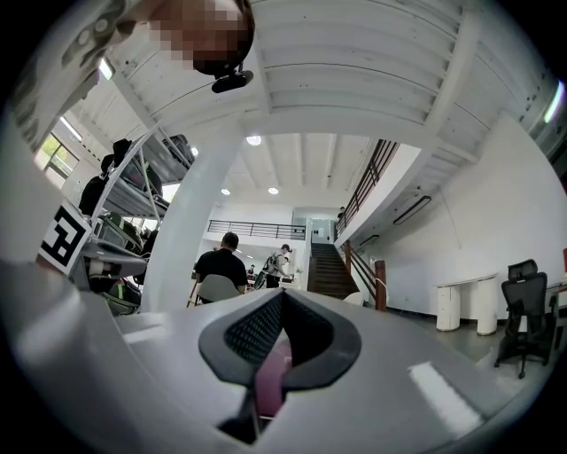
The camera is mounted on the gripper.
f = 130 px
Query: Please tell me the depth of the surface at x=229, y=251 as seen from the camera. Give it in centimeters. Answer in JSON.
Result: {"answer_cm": 132.6}
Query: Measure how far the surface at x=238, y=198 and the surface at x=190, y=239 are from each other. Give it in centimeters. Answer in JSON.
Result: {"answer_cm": 726.4}
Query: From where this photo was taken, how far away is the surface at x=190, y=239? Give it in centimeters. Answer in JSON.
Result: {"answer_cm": 82.6}
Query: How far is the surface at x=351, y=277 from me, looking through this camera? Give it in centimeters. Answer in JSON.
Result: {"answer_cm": 349.9}
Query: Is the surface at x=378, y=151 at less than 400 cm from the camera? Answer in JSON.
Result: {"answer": true}
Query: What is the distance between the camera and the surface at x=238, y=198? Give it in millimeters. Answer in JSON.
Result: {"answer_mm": 7555}
